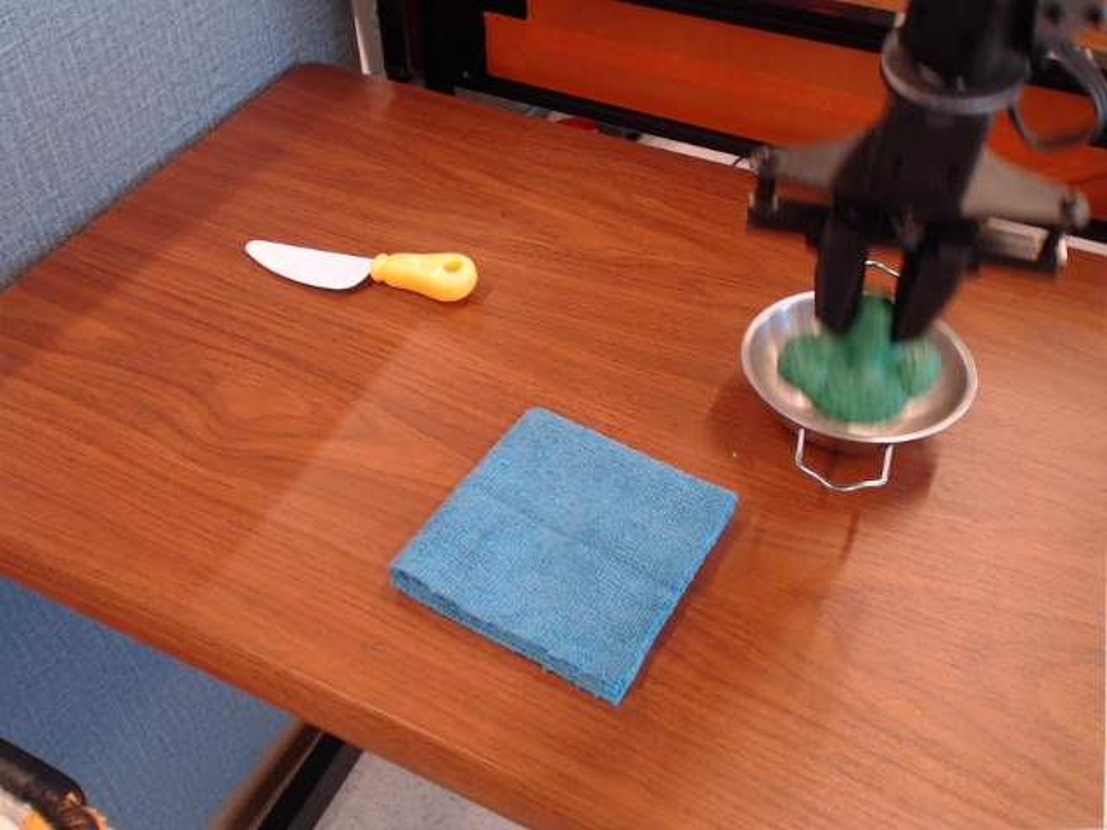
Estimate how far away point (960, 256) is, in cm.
33.0
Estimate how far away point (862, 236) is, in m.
0.34
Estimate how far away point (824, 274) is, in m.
0.35
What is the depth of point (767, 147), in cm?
33.9
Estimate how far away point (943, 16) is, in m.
0.28
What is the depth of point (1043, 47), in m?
0.27
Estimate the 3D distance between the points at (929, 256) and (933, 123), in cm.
5.0
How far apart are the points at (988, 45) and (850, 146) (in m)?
0.07
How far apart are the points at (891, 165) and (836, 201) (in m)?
0.03
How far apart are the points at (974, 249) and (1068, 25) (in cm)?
7.6
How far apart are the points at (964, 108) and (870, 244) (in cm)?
6.3
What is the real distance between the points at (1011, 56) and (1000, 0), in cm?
2.5
